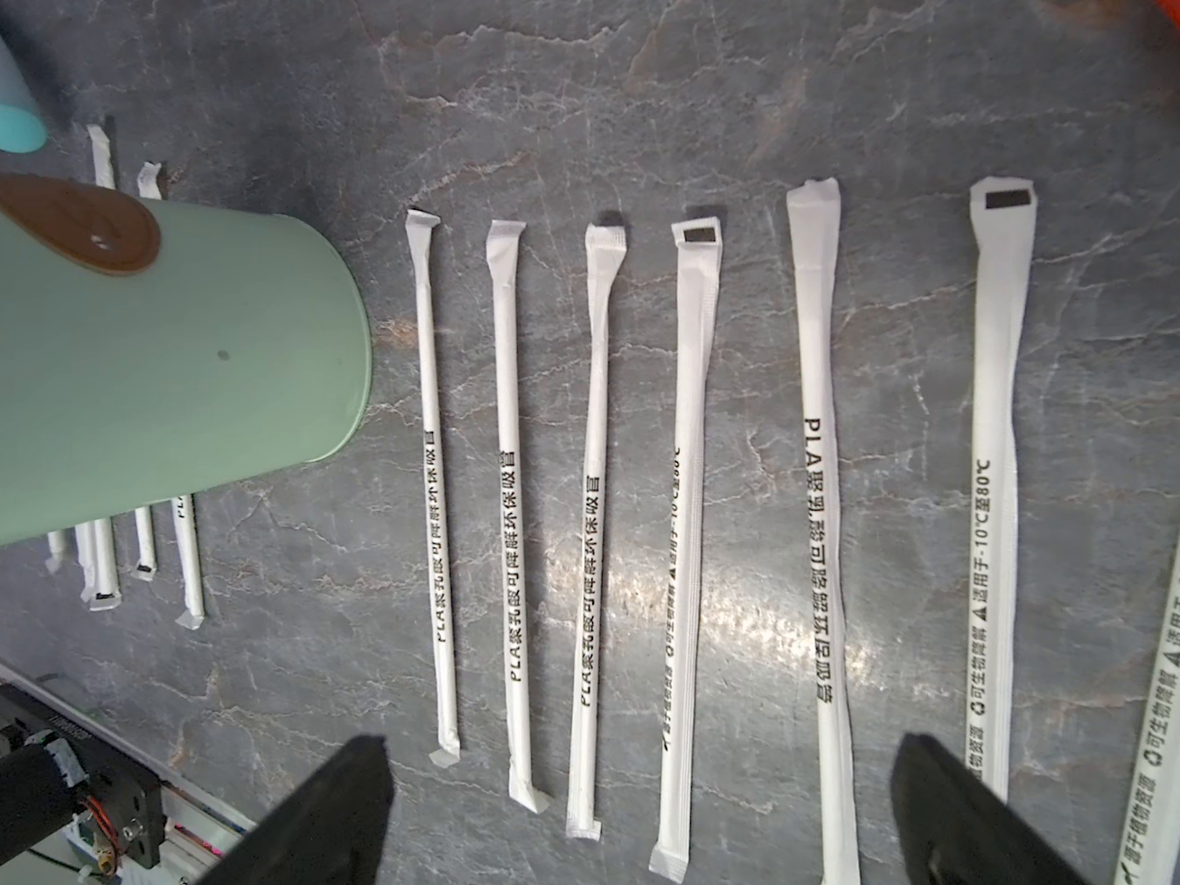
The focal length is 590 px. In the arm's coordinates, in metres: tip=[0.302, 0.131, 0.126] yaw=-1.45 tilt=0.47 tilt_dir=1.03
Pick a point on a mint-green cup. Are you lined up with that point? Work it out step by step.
Mint-green cup: pixel (21, 394)
Spot straight below the gripper: (764, 541)
Offset right in the image ≈ -0.174 m
Offset up in the image ≈ 0.050 m
Image right, in the arm's axes = (cos(yaw), sin(yaw)) = (cos(-1.45), sin(-1.45)) = (0.121, -0.993)
Image up, in the arm's axes = (-sin(yaw), cos(yaw)) = (0.993, 0.121)
Move = offset right × image right + offset up × image up = -0.174 × (0.121, -0.993) + 0.050 × (0.993, 0.121) = (0.029, 0.179) m
Target = tip + move = (0.302, 0.131) + (0.029, 0.179) = (0.331, 0.310) m
Distance to move = √(0.029² + 0.179²) = 0.181 m
Lined up (within 0.02 m)? 0.181 ≥ 0.02, so no
